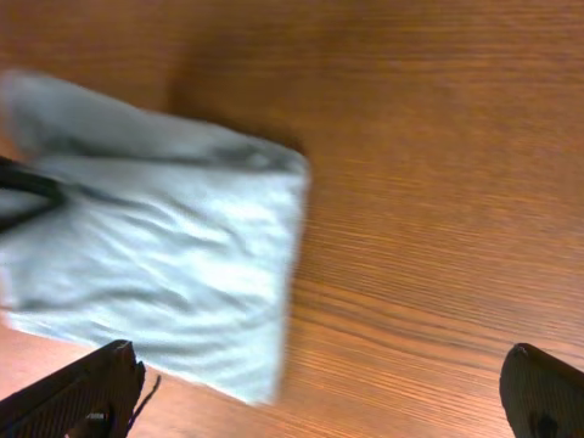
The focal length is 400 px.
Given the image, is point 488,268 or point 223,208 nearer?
point 488,268

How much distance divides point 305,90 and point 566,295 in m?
0.203

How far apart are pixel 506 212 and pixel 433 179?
46mm

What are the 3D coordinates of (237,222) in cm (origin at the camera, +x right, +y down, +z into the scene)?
(-3.7, 0.2, 28.2)

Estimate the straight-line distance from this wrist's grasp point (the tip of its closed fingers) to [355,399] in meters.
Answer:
0.188

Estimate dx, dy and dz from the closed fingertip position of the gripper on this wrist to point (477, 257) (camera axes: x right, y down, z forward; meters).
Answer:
(0.104, -0.012, 0.133)

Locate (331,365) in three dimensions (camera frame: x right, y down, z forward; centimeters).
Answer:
(2.7, 9.9, 26.5)

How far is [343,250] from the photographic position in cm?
26.1

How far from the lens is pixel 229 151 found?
285mm

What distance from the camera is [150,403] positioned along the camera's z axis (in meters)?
0.329

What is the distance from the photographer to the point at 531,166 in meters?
0.215

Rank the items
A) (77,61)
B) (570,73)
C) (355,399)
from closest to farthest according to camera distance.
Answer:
(570,73)
(355,399)
(77,61)

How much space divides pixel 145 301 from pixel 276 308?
0.357ft

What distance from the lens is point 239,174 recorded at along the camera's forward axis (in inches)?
10.92

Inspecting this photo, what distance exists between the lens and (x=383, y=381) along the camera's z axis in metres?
0.251

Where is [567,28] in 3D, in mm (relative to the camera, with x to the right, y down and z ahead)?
(153, -106, 207)

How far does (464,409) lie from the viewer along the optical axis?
23.1 centimetres

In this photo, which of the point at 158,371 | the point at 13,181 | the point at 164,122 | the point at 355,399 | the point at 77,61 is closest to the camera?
the point at 13,181

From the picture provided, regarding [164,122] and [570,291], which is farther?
[164,122]

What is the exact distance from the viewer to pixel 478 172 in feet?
0.743

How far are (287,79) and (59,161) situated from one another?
166 millimetres

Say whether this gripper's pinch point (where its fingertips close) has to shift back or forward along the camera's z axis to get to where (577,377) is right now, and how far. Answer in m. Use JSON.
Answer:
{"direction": "back", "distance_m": 0.025}

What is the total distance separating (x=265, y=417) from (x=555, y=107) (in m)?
0.275

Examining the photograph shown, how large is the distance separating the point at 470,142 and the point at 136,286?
0.855 feet

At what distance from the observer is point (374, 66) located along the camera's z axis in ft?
0.823

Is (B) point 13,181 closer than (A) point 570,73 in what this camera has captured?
No

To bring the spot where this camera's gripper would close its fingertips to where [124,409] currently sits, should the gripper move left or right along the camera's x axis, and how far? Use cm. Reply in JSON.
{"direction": "left", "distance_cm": 4.4}
